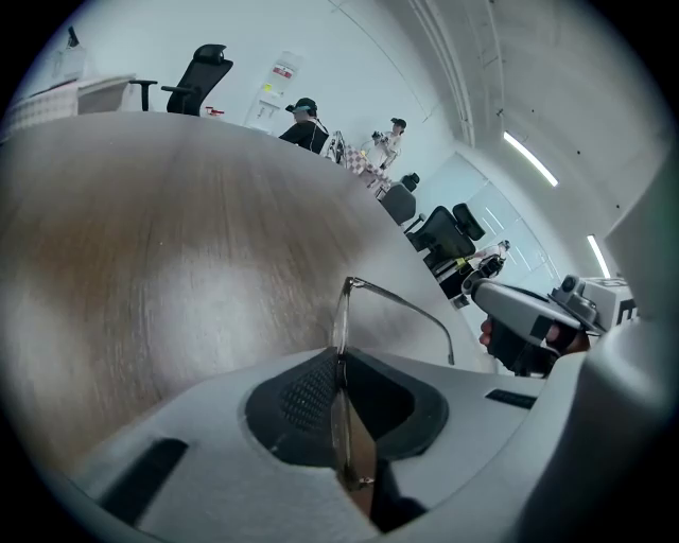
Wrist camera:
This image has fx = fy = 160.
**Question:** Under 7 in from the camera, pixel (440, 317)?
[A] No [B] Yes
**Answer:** A

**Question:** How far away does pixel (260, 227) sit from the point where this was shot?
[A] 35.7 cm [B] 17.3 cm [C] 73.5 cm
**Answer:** B

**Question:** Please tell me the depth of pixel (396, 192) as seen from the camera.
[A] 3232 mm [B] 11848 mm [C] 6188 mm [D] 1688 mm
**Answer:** D

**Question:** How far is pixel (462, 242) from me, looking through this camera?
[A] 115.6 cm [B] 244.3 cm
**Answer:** A

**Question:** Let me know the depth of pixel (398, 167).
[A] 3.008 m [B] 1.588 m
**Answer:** A

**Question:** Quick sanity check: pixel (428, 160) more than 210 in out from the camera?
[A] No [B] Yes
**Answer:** A

